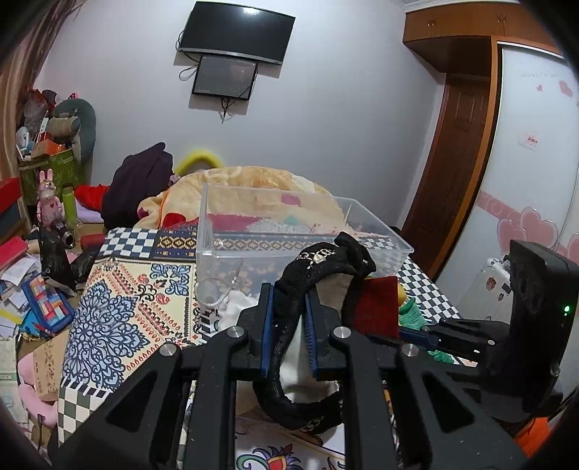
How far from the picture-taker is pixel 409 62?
145.9 cm

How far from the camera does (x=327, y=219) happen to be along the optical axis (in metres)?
0.39

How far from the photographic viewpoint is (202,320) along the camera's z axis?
0.19 m

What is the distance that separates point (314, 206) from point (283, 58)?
143.3 cm

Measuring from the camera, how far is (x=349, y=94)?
4.958ft

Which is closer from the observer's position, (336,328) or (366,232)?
(336,328)

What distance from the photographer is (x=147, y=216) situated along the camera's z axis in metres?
0.58

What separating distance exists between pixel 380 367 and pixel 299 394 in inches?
1.89

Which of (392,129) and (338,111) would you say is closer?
(338,111)

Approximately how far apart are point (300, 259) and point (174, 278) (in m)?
0.18

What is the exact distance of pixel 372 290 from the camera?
0.539 feet

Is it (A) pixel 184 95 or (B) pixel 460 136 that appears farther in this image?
(B) pixel 460 136

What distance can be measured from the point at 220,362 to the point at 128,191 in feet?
2.72

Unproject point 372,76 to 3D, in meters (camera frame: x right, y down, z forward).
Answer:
(0.712, -1.357, 1.469)

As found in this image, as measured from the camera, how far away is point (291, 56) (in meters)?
1.24

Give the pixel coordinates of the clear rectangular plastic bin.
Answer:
[290, 250]

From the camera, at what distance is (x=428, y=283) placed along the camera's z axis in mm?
331

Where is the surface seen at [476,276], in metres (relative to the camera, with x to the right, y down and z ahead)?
(1.145, 0.263, 0.994)
